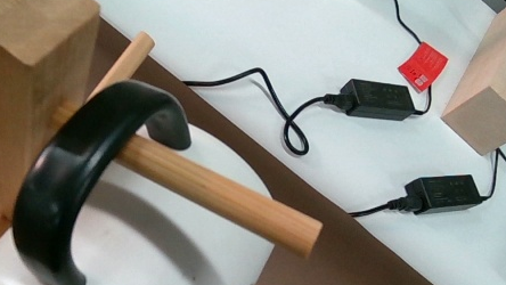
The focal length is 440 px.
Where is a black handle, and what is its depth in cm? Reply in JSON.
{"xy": [67, 169], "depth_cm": 10.1}
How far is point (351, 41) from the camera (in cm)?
70.9
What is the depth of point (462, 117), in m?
0.693
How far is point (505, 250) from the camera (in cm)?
64.9
